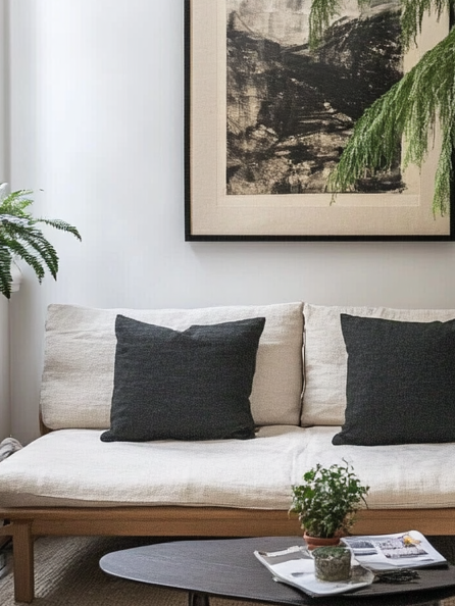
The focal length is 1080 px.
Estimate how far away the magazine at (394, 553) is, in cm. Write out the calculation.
Edge pixels: (341, 539), (446, 561)
True size ≈ 24.8 cm
Apparent size = √((446 - 341)² + (561 - 539)²) = 107 px
Depth = focal length × true size / apparent size = 1080 × 24.8 / 107 = 250.3 cm
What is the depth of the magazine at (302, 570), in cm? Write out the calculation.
Edge pixels: (254, 553), (363, 588)
True size ≈ 24.9 cm
Apparent size = √((363 - 254)² + (588 - 553)²) = 114 px
Depth = focal length × true size / apparent size = 1080 × 24.9 / 114 = 235.9 cm
